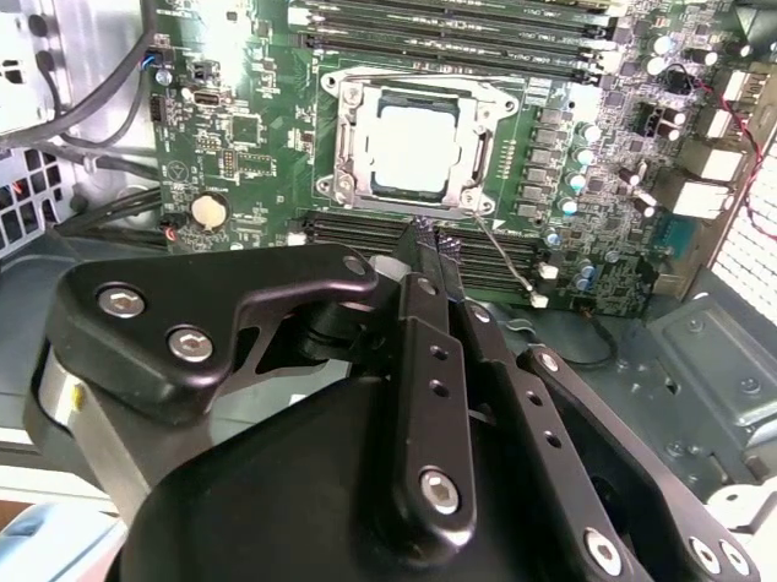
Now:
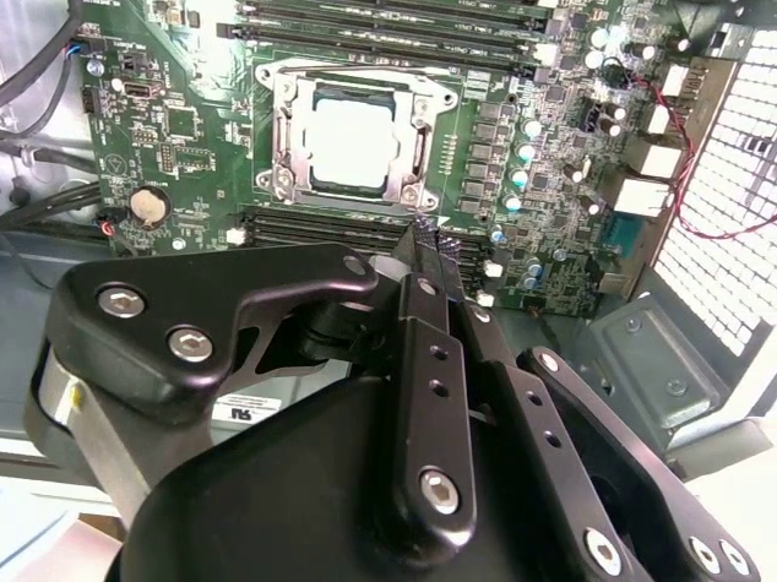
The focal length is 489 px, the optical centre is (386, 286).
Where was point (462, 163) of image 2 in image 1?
[520, 168]
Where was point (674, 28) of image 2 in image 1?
[735, 34]
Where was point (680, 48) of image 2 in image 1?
[742, 54]
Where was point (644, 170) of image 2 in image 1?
[704, 174]
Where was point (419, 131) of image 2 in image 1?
[480, 137]
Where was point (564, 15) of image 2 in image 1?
[628, 23]
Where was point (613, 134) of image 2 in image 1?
[672, 138]
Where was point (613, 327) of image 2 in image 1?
[673, 327]
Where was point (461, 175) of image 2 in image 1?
[518, 180]
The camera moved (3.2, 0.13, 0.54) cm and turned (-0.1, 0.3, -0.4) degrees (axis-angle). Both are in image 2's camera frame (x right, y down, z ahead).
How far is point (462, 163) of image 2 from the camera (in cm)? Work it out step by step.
In image 1: (520, 168)
Lens distortion: small
Corrected for the turn = (520, 168) rotated by (0.1, -0.3, 0.4) degrees = (518, 168)
Shift in x = 518 − 462 = 56 px
Pixels from centre = 518 − 386 = 132 px
Depth = (focal length × move right − pixels from centre × move ahead) ÷ shift = (489 × 3.2 − 132 × 0.54) ÷ 56 = (1564.8 − 71.28) ÷ 56 = 1493.52 ÷ 56 = 26.7 cm
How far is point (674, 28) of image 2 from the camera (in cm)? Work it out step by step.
In image 1: (735, 34)
Lens distortion: small
Corrected for the turn = (735, 34) rotated by (0.1, -0.3, 0.4) degrees = (733, 36)
Shift in x = 733 − 674 = 59 px
Pixels from centre = 733 − 386 = 347 px
Depth = (focal length × move right − pixels from centre × move ahead) ÷ shift = (489 × 3.2 − 347 × 0.54) ÷ 59 = (1564.8 − 187.38) ÷ 59 = 1377.42 ÷ 59 = 23.3 cm
